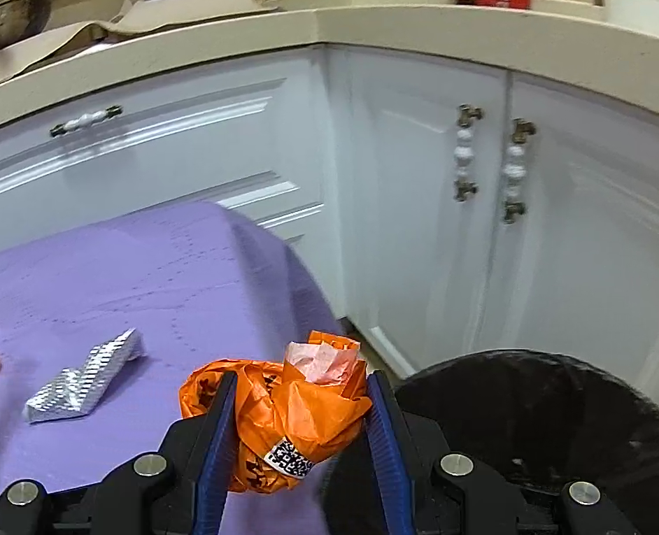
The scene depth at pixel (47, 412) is 18.7 cm.
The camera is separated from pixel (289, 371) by 11.0 cm.
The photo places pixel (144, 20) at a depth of 60.4 cm.
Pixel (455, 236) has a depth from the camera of 56.6 cm.
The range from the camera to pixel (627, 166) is 30.6 cm.
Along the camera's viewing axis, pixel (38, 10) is 59.8 cm out.
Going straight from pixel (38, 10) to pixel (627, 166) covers 97.8 cm.
